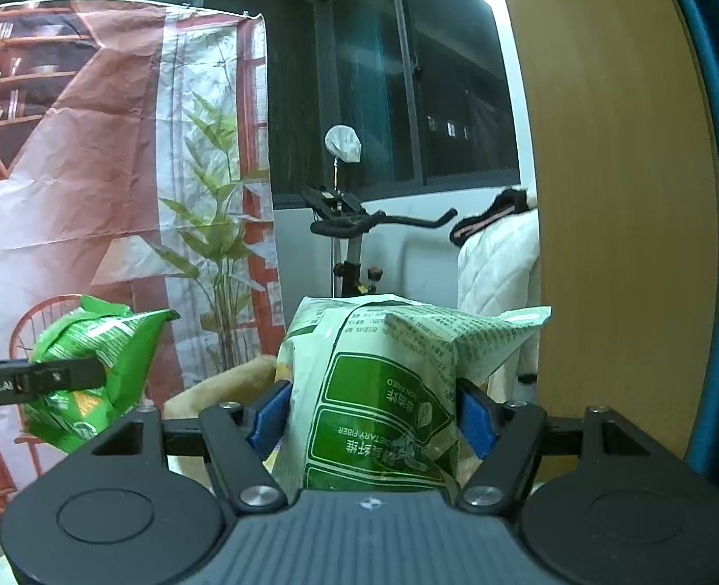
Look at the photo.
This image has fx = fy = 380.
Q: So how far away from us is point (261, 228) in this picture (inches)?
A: 45.6 inches
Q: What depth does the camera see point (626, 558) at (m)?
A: 0.033 meters
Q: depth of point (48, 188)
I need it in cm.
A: 70.0 centimeters
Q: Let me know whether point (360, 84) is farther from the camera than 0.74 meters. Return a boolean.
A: true
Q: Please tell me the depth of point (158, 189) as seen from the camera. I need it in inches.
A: 36.3 inches
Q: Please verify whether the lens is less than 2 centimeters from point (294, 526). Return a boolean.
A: false
